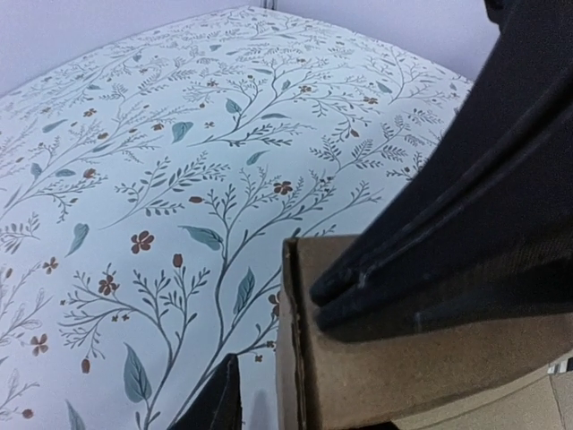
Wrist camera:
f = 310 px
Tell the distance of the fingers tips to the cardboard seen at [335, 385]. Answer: 0.05 m, roughly.
